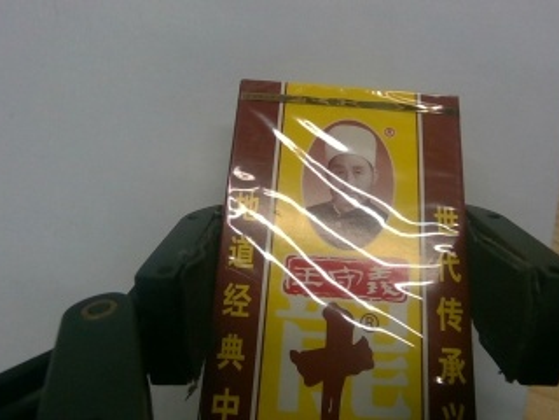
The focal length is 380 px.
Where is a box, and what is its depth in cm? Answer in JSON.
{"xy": [343, 305], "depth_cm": 7.9}
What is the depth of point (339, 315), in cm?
7.8
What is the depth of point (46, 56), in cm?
13.2
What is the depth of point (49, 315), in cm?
10.8
